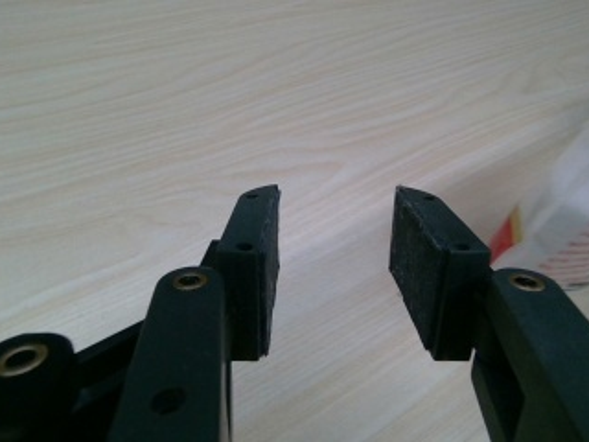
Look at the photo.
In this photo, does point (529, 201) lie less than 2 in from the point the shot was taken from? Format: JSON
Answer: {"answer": false}
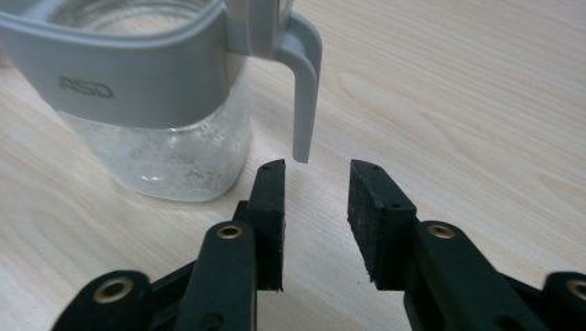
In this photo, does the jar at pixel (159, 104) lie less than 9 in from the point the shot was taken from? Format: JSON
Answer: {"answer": true}
